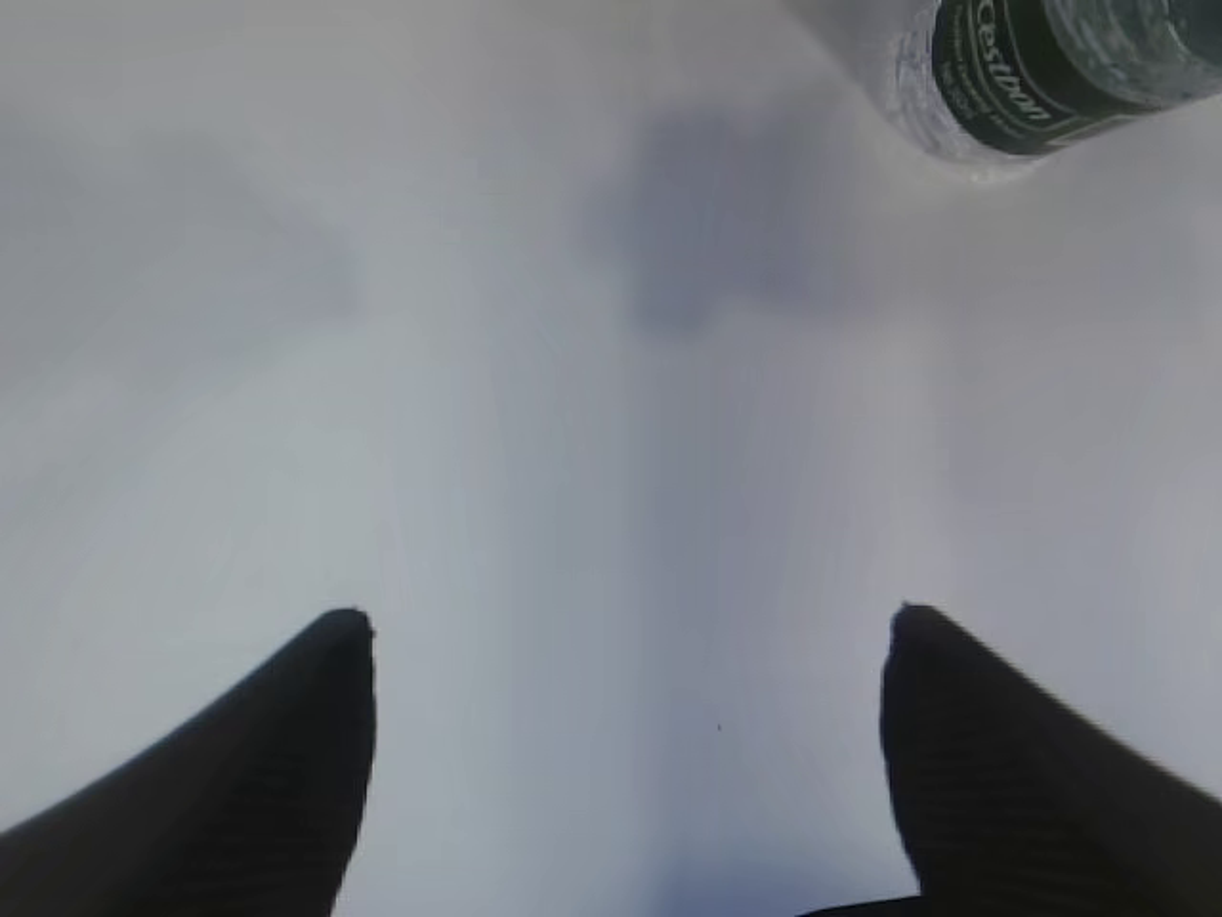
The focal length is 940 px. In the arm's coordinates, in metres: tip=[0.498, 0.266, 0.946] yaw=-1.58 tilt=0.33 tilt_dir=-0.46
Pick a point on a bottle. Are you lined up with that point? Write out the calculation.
Bottle: at (1003, 81)
Going straight down, the gripper lands at: (538, 493)
Offset right in the image ~ 0.115 m
Offset up in the image ~ 0.113 m
Image right, in the arm's axes = (cos(yaw), sin(yaw)) = (cos(-1.58), sin(-1.58)) = (-0.009, -1.000)
Image up, in the arm's axes = (-sin(yaw), cos(yaw)) = (1.000, -0.009)
Move = offset right * image right + offset up * image up = 0.115 * (-0.009, -1.000) + 0.113 * (1.000, -0.009) = (0.112, -0.116) m
New position = tip + move = (0.498, 0.266) + (0.112, -0.116) = (0.610, 0.150) m
Distance to move = sqrt(0.112**2 + (-0.116)**2) = 0.161 m
Lined up (within 0.02 m)? 0.161 >= 0.02, so no
